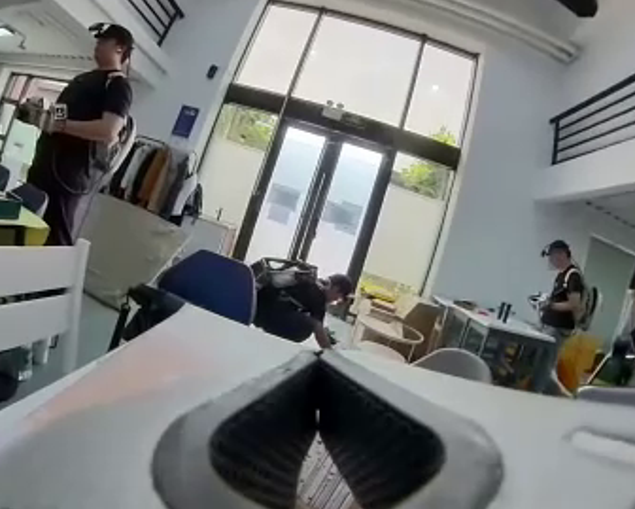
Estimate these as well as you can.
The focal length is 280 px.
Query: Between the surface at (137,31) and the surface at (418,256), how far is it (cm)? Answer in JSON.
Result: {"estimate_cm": 471.7}
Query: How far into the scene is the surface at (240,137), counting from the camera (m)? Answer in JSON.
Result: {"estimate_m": 3.747}
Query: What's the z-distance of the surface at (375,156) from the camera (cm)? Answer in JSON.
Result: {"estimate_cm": 376.2}
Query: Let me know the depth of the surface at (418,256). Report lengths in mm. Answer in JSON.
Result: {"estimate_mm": 3828}
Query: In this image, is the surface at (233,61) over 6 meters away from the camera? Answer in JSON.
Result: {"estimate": false}
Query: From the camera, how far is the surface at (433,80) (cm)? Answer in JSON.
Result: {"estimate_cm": 361.1}
